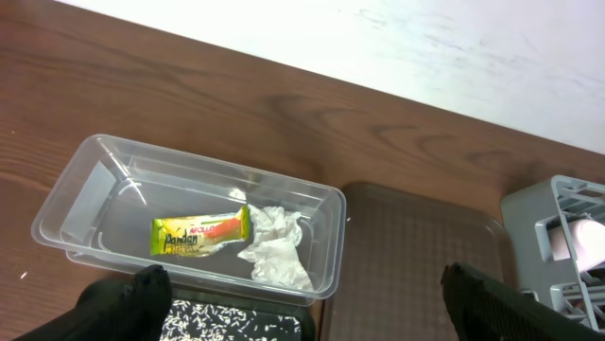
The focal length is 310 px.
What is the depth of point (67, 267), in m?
0.383
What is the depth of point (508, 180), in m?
0.589
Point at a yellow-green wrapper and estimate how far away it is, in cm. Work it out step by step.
Location: (198, 234)
Edges: (150, 242), (250, 227)
Apparent size = √((250 - 150)² + (242 - 227)²) = 101 px
Physical size ≈ 12.9 cm
Distance = focal length · physical size / apparent size = 310 · 12.9 / 101 = 39.6 cm
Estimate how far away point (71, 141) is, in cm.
46.0
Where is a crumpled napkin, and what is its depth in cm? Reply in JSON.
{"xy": [274, 250], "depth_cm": 40.0}
